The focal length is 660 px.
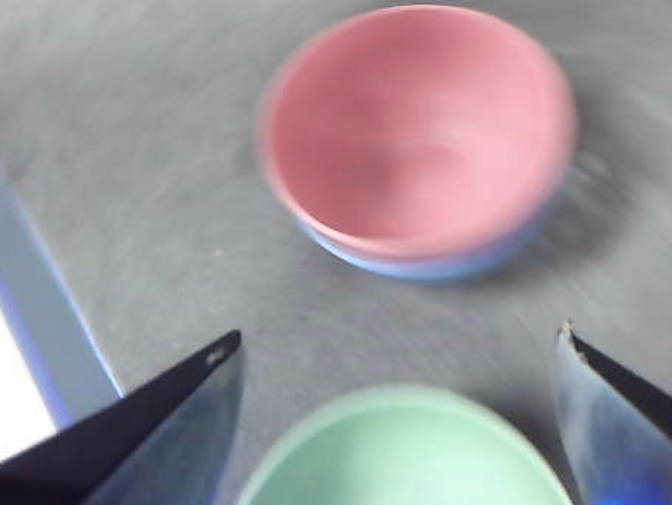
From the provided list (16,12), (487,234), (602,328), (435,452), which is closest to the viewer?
(487,234)

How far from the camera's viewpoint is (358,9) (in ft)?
1.522

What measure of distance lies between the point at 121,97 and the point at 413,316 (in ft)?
0.892

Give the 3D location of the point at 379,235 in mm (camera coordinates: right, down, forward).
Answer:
(24, -9, 370)

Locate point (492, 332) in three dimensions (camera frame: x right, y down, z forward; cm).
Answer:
(8.5, 4.4, 35.5)

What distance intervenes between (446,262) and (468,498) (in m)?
0.116

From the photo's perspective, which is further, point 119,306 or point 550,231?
point 119,306

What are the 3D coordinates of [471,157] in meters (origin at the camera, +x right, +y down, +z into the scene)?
(0.080, -0.056, 0.383)

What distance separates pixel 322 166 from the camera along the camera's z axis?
361 millimetres

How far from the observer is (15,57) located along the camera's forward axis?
0.532 metres

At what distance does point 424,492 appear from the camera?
12.83 inches

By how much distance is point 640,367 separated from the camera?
12.90 inches

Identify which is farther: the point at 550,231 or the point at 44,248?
the point at 44,248

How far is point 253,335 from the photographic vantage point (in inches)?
15.40

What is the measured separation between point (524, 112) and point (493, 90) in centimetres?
2.7

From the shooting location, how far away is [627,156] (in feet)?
1.216

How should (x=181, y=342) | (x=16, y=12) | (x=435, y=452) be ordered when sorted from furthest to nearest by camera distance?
1. (x=16, y=12)
2. (x=181, y=342)
3. (x=435, y=452)

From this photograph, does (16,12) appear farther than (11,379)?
Yes

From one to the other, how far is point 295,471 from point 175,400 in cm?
22.5

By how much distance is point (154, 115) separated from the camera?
1.553ft

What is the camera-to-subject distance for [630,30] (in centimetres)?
40.1

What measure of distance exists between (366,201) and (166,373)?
0.275 metres

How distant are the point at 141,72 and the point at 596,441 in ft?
1.495
